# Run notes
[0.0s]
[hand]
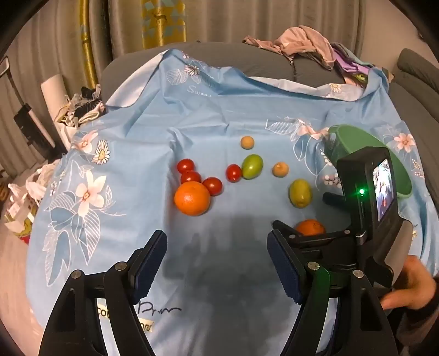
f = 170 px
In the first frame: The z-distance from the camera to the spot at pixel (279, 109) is 17.9 inches.
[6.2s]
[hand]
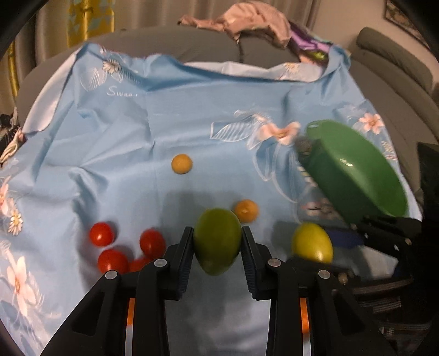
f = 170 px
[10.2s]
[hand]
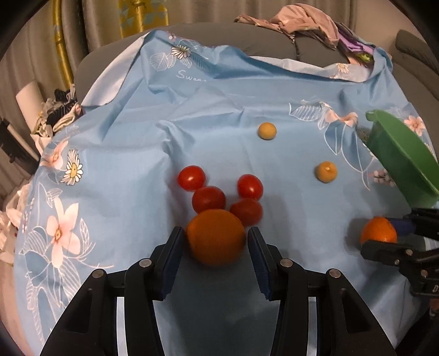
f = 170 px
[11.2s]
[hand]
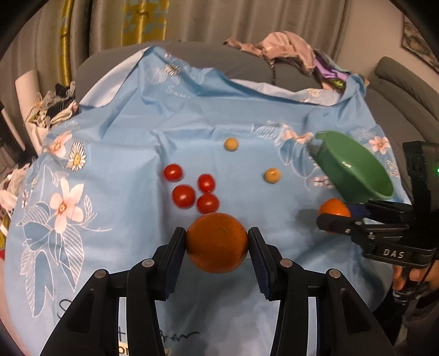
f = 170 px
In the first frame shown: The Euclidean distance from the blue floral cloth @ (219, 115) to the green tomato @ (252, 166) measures 6.7 inches.
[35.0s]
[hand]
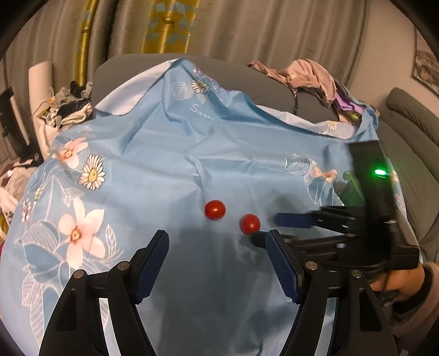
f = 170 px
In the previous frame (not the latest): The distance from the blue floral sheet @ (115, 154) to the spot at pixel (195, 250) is 8.9 inches.
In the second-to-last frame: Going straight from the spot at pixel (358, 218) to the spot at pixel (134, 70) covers 25.3 inches.
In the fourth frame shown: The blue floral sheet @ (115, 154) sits 9.4 inches from the camera.
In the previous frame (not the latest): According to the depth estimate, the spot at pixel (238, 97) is 21.6 inches from the camera.
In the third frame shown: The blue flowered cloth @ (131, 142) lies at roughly 7.8 inches from the camera.
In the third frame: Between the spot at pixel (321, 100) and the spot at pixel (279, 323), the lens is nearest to the spot at pixel (279, 323).
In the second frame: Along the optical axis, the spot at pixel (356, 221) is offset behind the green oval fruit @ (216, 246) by 2.2 inches.
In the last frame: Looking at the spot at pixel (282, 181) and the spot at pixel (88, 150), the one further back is the spot at pixel (282, 181).
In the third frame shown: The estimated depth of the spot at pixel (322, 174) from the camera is 6.8 inches.
